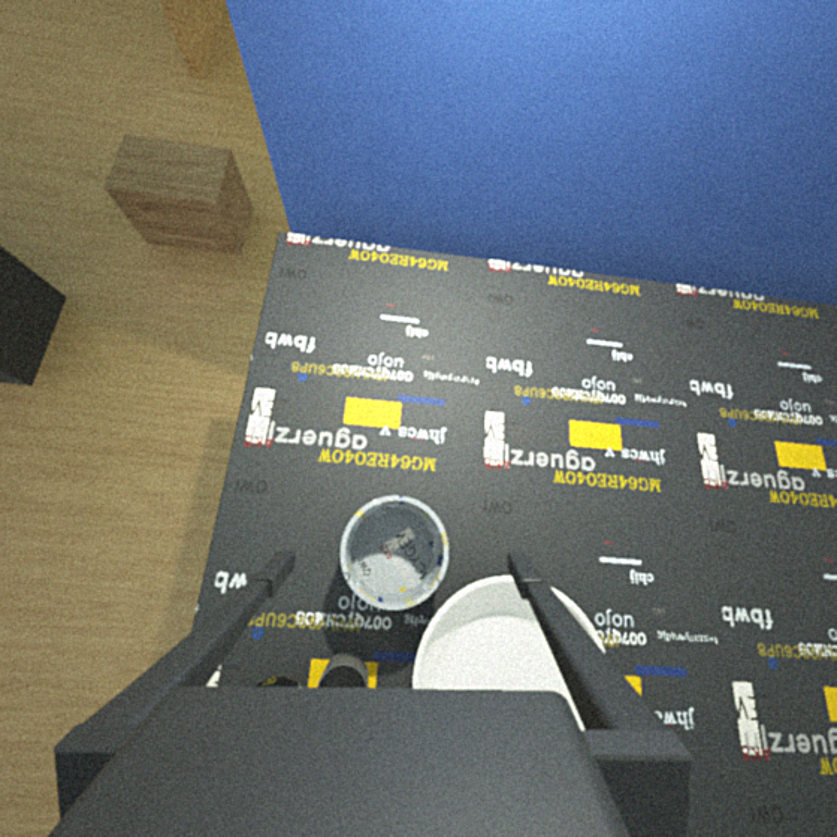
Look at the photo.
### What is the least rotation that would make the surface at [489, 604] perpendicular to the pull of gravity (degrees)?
Approx. 34 deg.

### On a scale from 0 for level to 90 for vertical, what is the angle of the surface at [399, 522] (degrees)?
Approx. 0 deg.

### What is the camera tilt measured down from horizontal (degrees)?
Approx. 72 deg.

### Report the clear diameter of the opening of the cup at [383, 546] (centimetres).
Approx. 8.1 centimeters.

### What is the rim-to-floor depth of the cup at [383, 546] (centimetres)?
Approx. 5.8 centimeters.

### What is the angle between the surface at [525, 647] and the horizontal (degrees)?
Approx. 0 deg.

